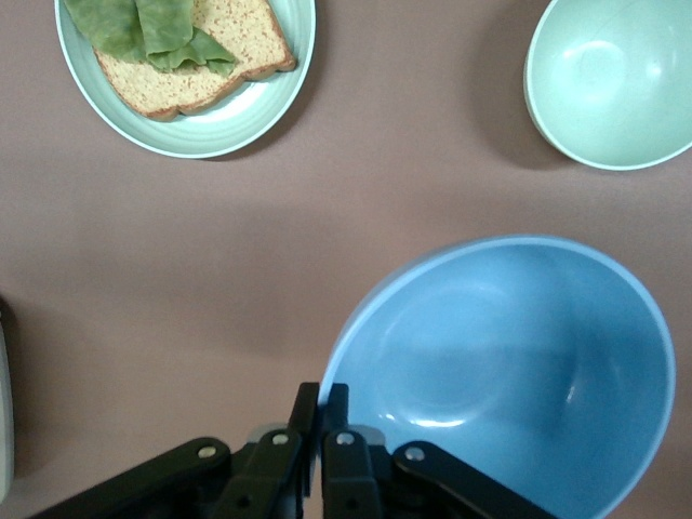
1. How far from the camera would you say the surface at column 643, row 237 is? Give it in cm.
approximately 34.6 centimetres
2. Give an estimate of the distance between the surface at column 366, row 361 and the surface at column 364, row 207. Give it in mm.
approximately 193 millimetres
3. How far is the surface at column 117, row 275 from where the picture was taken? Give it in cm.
approximately 39.0 centimetres
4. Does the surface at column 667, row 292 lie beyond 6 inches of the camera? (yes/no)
yes
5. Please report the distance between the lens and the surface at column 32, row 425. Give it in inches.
approximately 17.2 inches
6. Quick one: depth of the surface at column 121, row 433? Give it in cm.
approximately 43.0 centimetres
